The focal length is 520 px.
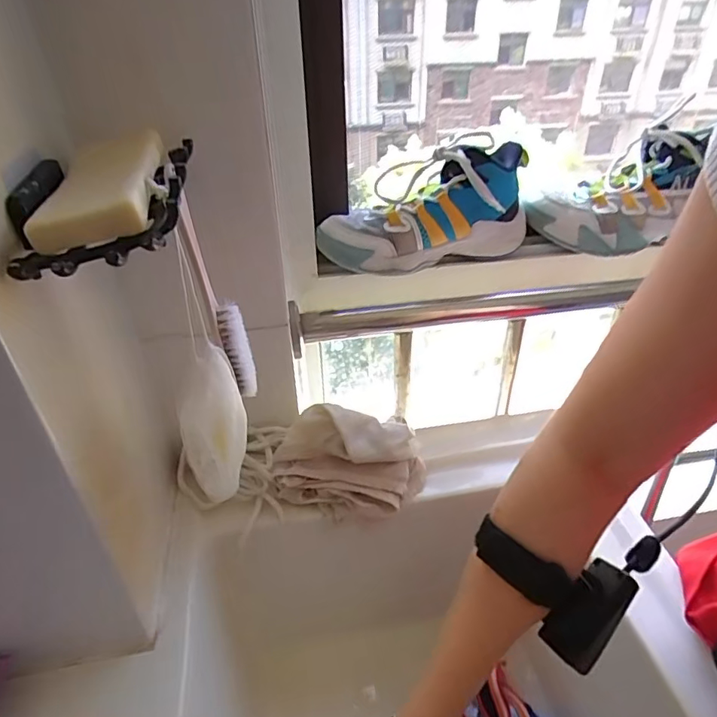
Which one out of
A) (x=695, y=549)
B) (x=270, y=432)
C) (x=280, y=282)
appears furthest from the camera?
(x=280, y=282)

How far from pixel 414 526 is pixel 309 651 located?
16.2 centimetres

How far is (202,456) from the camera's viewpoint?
348 mm

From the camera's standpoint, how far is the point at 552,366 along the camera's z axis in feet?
2.29

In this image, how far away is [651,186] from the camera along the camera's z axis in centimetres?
58.3

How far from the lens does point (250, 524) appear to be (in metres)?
0.47

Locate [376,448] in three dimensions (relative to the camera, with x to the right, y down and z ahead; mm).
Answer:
(16, 82, 475)

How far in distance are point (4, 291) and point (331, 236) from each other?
342mm

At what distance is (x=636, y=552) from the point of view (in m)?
0.36

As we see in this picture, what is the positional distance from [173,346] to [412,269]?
0.26m

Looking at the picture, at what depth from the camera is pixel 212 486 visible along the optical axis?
35.2 cm

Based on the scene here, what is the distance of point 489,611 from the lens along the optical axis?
33.8 centimetres

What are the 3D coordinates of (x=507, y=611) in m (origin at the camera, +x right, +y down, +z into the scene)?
(0.096, 0.164, 0.337)

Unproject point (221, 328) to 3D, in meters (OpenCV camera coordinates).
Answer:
(-0.090, -0.019, 0.341)

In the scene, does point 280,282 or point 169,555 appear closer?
point 169,555

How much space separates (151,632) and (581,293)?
52.4 centimetres

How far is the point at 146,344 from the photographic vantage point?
44.2 cm

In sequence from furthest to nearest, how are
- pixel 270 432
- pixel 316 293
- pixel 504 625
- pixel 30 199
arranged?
1. pixel 316 293
2. pixel 270 432
3. pixel 504 625
4. pixel 30 199

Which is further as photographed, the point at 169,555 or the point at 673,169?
the point at 673,169

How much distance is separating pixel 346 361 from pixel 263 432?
22.8 cm

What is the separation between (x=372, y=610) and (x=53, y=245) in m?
0.45

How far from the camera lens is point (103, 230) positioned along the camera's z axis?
0.25 meters
